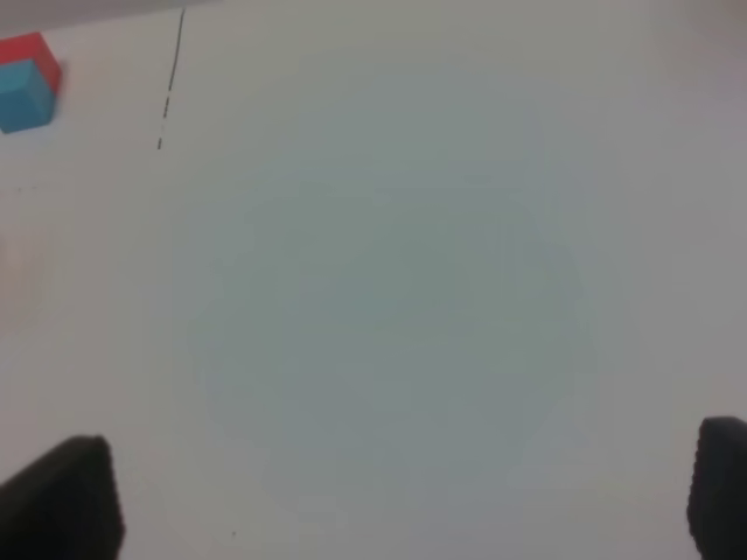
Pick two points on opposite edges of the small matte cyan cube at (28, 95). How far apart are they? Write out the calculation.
Real size ≈ 5.7 cm
Endpoints: (28, 60), (28, 128)
Size in the image = 128 − 60 = 68 px
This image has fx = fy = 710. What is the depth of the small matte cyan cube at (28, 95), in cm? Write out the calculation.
Depth = focal length × real size / size in the image = 710 × 5.7 / 68 = 59.5 cm
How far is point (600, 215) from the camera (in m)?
0.474
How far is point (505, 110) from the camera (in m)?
0.552
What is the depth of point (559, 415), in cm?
39.0
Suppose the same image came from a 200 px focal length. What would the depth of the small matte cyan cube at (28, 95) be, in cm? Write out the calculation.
Depth = focal length × real size / size in the image = 200 × 5.7 / 68 = 16.8 cm
